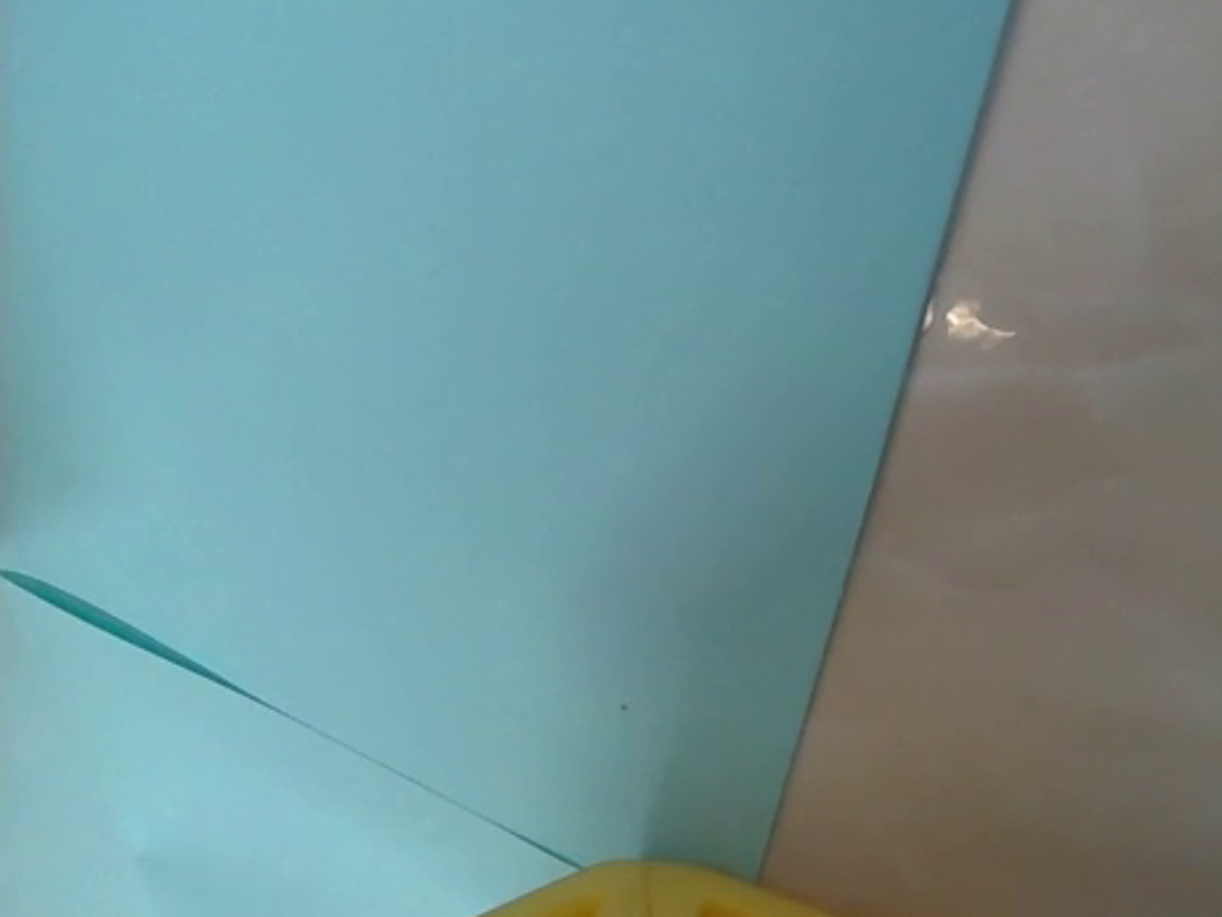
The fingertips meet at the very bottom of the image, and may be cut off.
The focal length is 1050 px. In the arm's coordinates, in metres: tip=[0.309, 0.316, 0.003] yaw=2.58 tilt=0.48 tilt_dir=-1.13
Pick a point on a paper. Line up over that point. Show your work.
Paper: at (495, 320)
Going straight down, the gripper lands at: (661, 911)
Offset right in the picture ≈ -0.014 m
Offset up in the picture ≈ 0.052 m
Picture right, in the arm's axes = (cos(yaw), sin(yaw)) = (cos(2.58), sin(2.58)) = (-0.846, 0.533)
Picture up, in the arm's axes = (-sin(yaw), cos(yaw)) = (-0.533, -0.846)
Move = offset right × picture right + offset up × picture up = -0.014 × (-0.846, 0.533) + 0.052 × (-0.533, -0.846) = (-0.016, -0.051) m
New position = tip + move = (0.309, 0.316) + (-0.016, -0.051) = (0.293, 0.265) m
Distance to move = √((-0.016)² + (-0.051)²) = 0.053 m
Lined up to begin with (within 0.02 m)? 0.053 ≥ 0.02, so no
